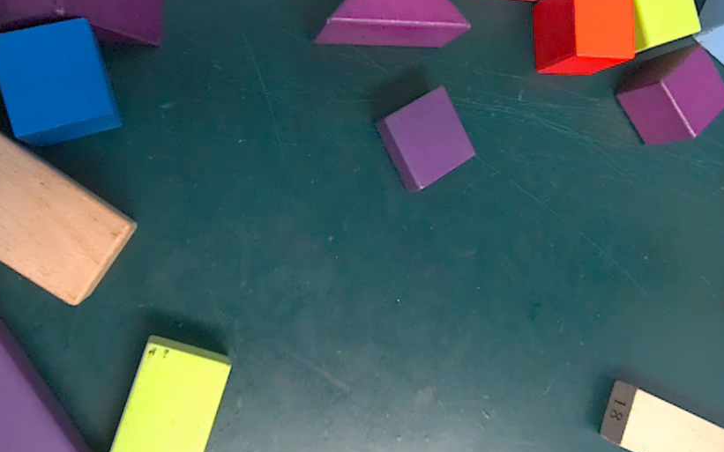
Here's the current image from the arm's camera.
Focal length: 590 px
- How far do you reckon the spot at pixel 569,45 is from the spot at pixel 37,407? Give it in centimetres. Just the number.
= 22.6
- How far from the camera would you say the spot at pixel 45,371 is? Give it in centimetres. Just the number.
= 21.1
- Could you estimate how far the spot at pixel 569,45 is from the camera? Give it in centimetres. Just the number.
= 23.3
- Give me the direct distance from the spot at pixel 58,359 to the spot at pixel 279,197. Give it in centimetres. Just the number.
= 9.2
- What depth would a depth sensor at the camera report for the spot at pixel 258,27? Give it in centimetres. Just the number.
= 22.5
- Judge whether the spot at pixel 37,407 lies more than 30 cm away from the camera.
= No
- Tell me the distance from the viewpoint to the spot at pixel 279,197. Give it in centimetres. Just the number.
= 23.0
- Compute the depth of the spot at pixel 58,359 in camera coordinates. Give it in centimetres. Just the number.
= 21.2
